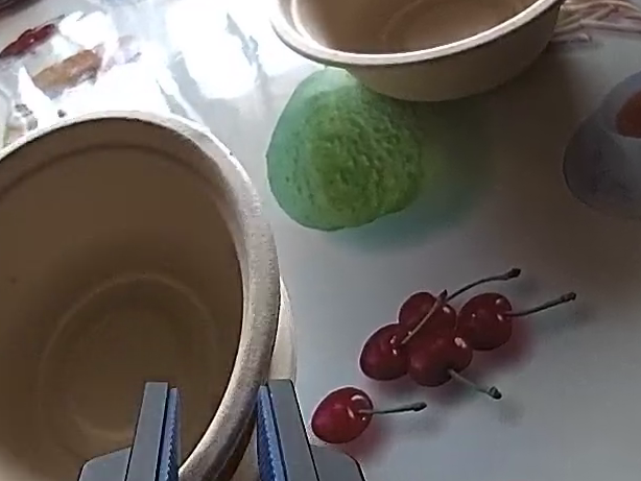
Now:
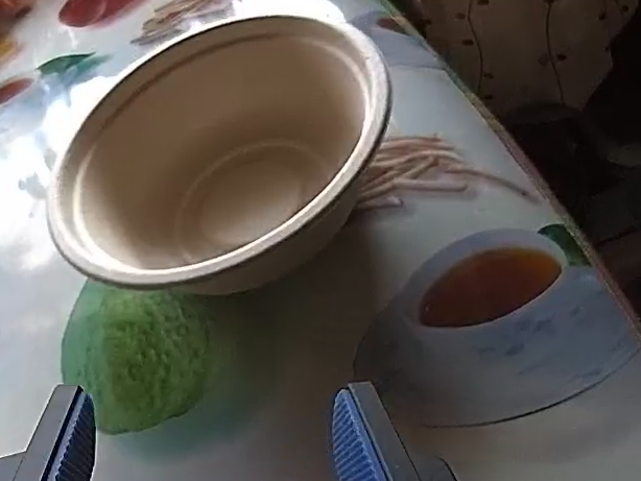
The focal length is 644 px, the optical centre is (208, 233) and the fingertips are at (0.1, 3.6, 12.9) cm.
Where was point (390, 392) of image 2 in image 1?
[598, 192]
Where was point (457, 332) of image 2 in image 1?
out of view
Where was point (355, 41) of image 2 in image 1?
out of view
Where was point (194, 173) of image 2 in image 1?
[394, 8]
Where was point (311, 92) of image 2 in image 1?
out of view
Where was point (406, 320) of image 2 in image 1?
[606, 130]
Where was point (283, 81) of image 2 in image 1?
out of view
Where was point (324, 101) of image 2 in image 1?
out of view
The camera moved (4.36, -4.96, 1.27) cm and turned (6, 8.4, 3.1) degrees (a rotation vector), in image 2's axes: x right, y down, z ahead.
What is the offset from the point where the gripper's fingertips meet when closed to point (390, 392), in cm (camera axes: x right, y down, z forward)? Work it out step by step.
Match in image 1: (598, 192)
Lens distortion: too large to triangulate
Estimated depth ≈ 18.7 cm
Right of the camera ≈ 5.6 cm
Down from the camera ≈ 4.9 cm
From the fingertips = (right, down, depth) − fingertips = (5.6, 4.9, 18.7) − (0.1, 3.6, 12.9) = (5.5, 1.3, 5.8) cm
Is that point where the fingertips would close? no
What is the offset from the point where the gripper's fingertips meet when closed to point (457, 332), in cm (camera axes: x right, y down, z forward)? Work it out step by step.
Match in image 1: out of view, so can't triangulate
Estimated depth ≈ 19.0 cm
Right of the camera ≈ 7.8 cm
Down from the camera ≈ 3.1 cm
From the fingertips = (right, down, depth) − fingertips = (7.8, 3.1, 19.0) − (0.1, 3.6, 12.9) = (7.7, -0.5, 6.1) cm
Is that point where the fingertips would close? no
